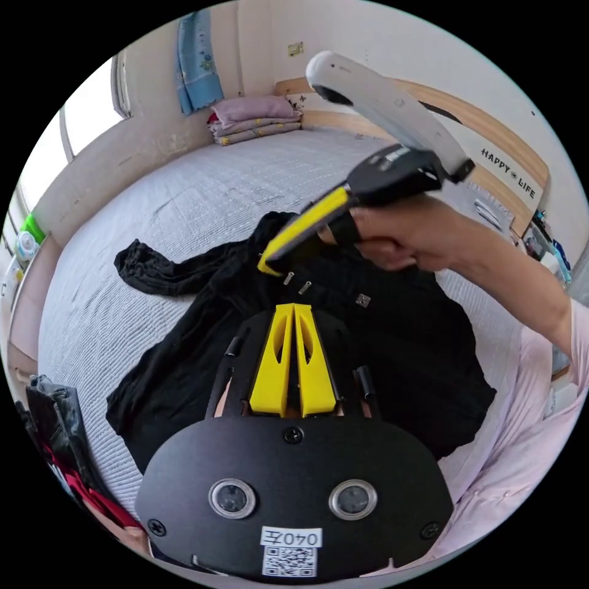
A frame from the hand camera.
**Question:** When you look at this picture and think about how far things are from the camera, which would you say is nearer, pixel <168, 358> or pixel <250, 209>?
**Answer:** pixel <168, 358>

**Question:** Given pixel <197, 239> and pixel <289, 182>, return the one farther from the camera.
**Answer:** pixel <289, 182>

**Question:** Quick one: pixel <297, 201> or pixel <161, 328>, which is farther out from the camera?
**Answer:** pixel <297, 201>

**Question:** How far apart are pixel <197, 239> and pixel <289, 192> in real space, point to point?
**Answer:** 0.305 metres

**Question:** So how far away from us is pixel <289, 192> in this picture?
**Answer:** 0.474 metres

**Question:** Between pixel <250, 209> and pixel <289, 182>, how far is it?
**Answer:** 0.201 metres

